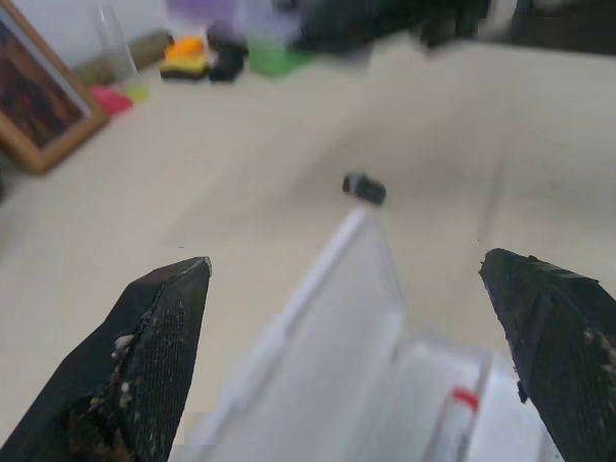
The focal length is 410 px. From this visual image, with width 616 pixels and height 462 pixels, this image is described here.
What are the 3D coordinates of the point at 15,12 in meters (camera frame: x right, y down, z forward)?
(-0.321, -0.240, 0.445)

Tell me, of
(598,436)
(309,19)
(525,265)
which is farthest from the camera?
(309,19)

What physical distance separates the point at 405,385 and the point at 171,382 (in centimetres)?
17.7

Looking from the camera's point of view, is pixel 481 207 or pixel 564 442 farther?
pixel 481 207

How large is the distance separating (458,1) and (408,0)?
0.078 ft

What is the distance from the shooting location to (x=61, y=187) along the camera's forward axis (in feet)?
1.370

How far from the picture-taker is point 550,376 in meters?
0.074

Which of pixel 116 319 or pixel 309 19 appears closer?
pixel 116 319

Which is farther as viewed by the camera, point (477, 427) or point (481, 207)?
point (481, 207)

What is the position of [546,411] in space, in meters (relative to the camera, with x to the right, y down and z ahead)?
(0.046, 0.035, 0.076)

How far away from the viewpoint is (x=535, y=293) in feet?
0.259

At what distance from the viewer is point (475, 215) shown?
0.317 metres

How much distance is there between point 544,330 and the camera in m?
0.076

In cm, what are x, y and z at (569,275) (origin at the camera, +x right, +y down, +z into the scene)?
(5.1, 0.9, 7.7)

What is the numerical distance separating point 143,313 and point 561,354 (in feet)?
0.244

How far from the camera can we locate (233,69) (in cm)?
57.7

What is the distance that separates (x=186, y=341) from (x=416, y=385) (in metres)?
0.173

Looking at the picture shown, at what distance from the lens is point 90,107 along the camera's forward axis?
49.9 cm

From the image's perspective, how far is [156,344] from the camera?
0.070m

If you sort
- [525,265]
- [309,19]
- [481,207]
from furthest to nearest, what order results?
[481,207] → [309,19] → [525,265]

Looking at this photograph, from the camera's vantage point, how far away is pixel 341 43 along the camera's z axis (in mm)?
200

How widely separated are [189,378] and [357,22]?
0.586 feet

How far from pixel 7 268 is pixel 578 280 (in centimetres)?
39.7
